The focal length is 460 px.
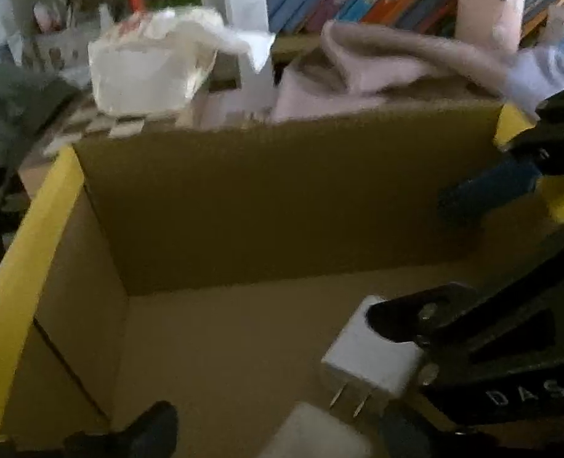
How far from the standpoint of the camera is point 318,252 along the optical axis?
0.926ft

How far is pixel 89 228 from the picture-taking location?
23.7cm

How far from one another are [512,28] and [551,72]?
92 mm

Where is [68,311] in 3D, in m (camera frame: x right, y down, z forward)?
(-0.099, 0.036, 0.195)

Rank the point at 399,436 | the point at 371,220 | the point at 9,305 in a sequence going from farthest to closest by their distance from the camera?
the point at 371,220 > the point at 9,305 > the point at 399,436

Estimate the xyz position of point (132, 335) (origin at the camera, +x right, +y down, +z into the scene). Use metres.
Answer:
(-0.094, 0.064, 0.270)

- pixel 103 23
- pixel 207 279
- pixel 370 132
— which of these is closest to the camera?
pixel 370 132

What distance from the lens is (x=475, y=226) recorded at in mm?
269

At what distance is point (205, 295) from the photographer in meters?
0.29

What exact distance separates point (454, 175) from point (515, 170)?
0.292ft

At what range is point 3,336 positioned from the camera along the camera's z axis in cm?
13.8

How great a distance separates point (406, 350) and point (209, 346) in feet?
0.38

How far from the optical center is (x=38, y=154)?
15.03 inches

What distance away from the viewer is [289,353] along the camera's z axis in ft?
0.83

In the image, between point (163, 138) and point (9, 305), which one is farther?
point (163, 138)

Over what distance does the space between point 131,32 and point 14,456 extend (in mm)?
360

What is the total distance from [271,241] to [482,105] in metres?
0.14

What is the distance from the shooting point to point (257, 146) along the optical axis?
23.3 centimetres

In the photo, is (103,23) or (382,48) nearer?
(382,48)

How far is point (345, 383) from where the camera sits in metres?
0.21

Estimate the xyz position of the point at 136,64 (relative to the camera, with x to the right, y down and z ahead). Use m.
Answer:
(-0.122, -0.144, 0.363)

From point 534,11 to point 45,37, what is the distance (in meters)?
0.74

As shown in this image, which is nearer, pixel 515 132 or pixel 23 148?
pixel 515 132
